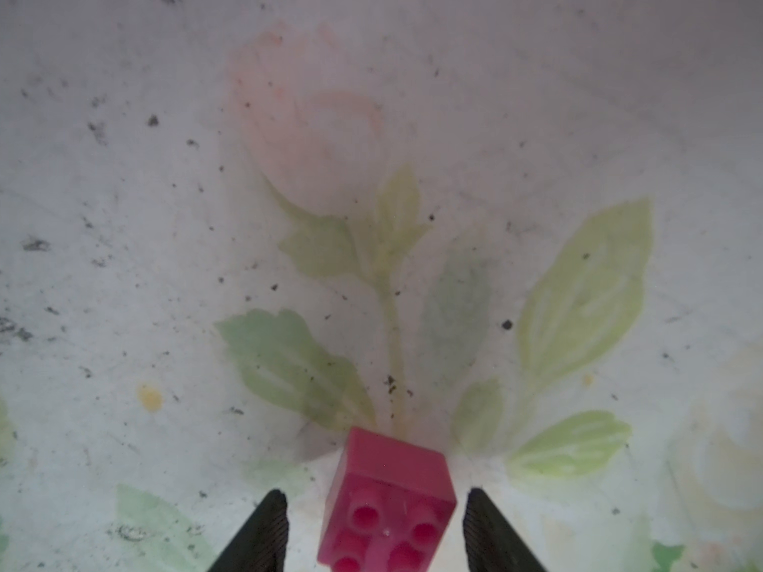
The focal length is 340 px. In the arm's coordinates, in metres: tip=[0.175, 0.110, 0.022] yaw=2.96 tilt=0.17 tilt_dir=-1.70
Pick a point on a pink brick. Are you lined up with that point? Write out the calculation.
Pink brick: at (389, 508)
Spot straight below the gripper: (377, 504)
Gap right in the picture ~ 0.003 m
Gap up in the picture ~ 0.006 m
Picture right, in the arm's axes = (cos(yaw), sin(yaw)) = (cos(2.96), sin(2.96)) = (-0.984, 0.181)
Picture up, in the arm's axes = (-sin(yaw), cos(yaw)) = (-0.181, -0.984)
Move = gap right * picture right + gap up * picture up = 0.003 * (-0.984, 0.181) + 0.006 * (-0.181, -0.984) = (-0.004, -0.005) m
New position = tip + move = (0.175, 0.110) + (-0.004, -0.005) = (0.171, 0.105) m
Length of the move = sqrt((-0.004)**2 + (-0.005)**2) = 0.006 m
Lined up (within 0.02 m)? 0.006 < 0.02, so yes
